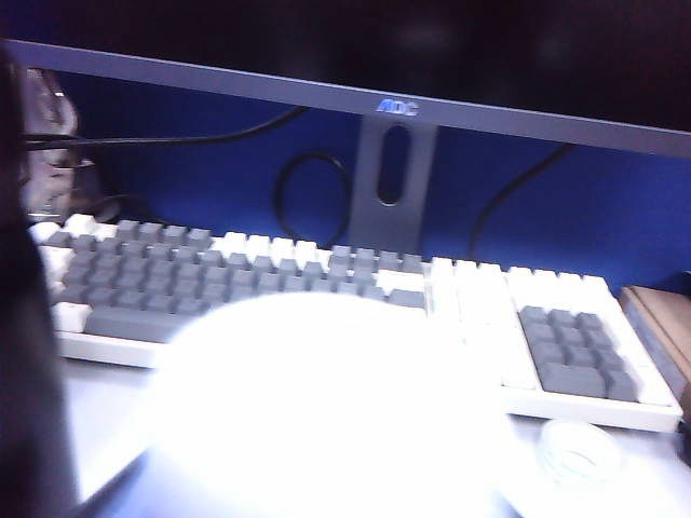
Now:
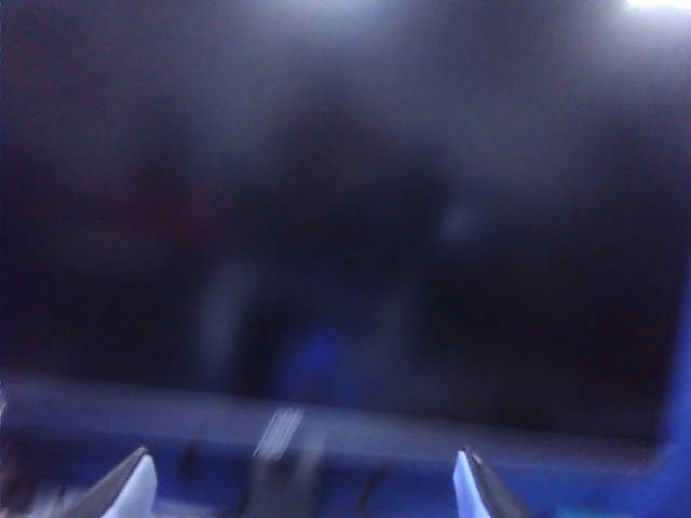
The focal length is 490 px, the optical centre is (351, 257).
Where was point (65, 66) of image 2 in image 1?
out of view
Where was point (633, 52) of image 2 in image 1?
out of view
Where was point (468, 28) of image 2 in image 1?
out of view
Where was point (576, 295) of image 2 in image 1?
out of view
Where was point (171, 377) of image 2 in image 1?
[274, 18]
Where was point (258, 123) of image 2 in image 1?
out of view
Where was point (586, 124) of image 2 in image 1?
out of view
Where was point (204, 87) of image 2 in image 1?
out of view
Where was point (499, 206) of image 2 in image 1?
out of view
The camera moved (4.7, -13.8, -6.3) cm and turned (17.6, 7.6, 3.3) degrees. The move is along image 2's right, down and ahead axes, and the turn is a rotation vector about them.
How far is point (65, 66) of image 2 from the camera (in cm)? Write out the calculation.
Same point in image 1: out of view, so can't triangulate
Estimated depth ≈ 33.4 cm
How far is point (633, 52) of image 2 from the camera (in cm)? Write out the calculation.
Same point in image 1: out of view, so can't triangulate
Estimated depth ≈ 33.9 cm
